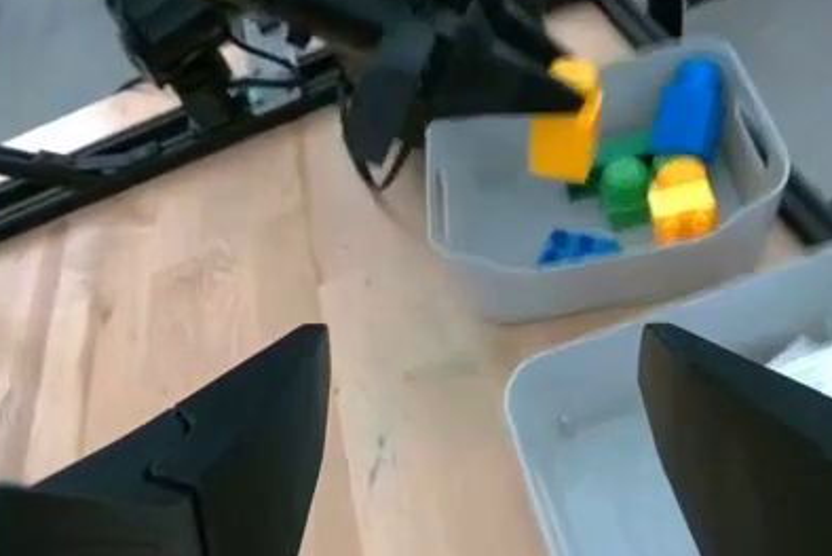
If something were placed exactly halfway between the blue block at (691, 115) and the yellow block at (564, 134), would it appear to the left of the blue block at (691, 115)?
Yes.
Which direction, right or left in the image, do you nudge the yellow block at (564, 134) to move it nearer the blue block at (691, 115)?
Right.
